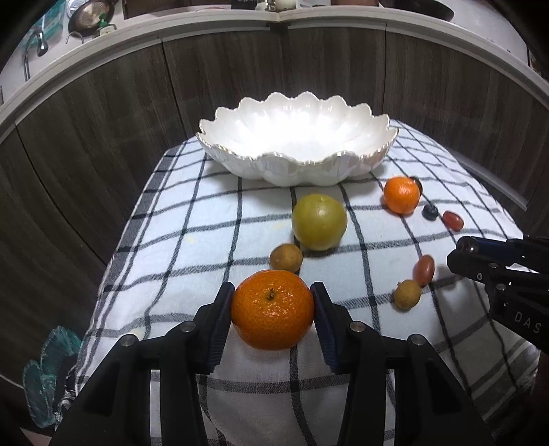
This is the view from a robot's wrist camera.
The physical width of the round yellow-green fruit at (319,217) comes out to 0.046 m.
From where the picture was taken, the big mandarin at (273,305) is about 0.092 m away.
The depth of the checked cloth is 0.217 m.
